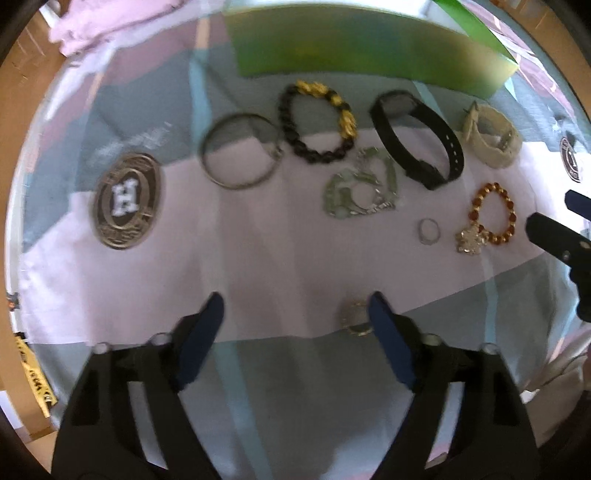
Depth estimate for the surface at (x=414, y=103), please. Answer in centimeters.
13.0cm
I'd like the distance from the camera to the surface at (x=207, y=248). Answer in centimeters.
13.7cm
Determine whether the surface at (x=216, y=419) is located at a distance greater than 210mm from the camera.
no
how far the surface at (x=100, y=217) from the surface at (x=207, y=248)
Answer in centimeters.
11.1cm
